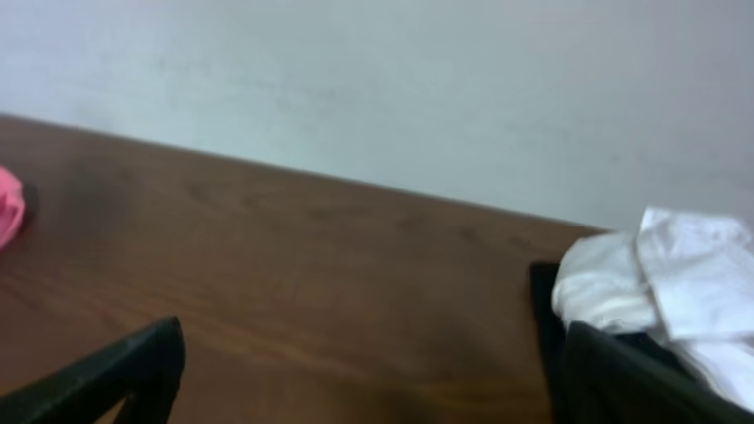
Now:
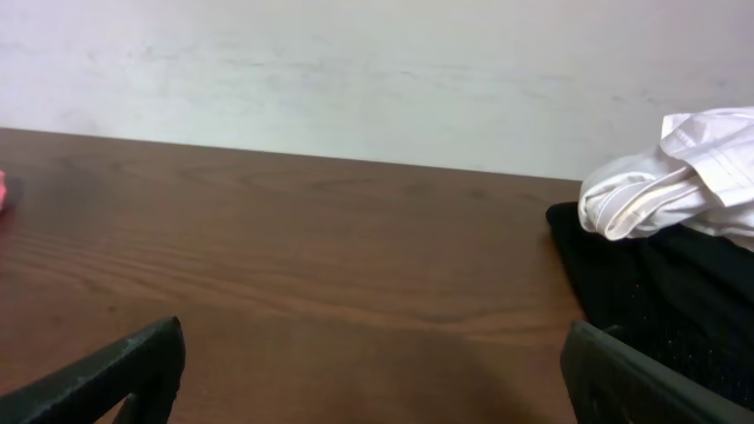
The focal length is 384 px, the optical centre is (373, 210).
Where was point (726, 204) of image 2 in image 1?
[673, 334]
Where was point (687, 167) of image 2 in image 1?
[649, 285]
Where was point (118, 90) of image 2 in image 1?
[129, 94]
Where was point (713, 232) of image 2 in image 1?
[663, 344]
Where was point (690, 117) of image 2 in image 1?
[667, 220]
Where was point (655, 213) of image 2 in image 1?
[616, 322]
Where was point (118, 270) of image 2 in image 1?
[130, 303]
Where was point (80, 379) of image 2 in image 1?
on the gripper
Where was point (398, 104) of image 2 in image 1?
[402, 137]
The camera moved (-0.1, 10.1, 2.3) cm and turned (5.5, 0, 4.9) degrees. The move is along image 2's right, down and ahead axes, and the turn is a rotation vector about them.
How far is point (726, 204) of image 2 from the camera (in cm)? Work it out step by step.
In image 1: (673, 334)
Lens distortion: small
Without the rotation = (673, 334) rotated by (-5.5, 0, -4.9) degrees = (694, 349)
Shift in y = 349 - 204 = 145 px
Pixels from centre = 349 - 210 = 139 px
Depth = (focal length * move down - pixels from centre * move ahead) / shift = (384 * 10.1 - 139 * 2.3) / 145 = (3878.4 - 319.7) / 145 = 3558.7 / 145 = 24.5 cm
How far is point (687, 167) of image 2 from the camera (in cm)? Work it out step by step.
In image 1: (649, 285)
Lens distortion: small
Without the rotation = (649, 285) rotated by (-5.5, 0, -4.9) degrees = (662, 299)
Shift in y = 299 - 167 = 132 px
Pixels from centre = 299 - 210 = 89 px
Depth = (focal length * move down - pixels from centre * move ahead) / shift = (384 * 10.1 - 89 * 2.3) / 132 = (3878.4 - 204.7) / 132 = 3673.7 / 132 = 27.8 cm
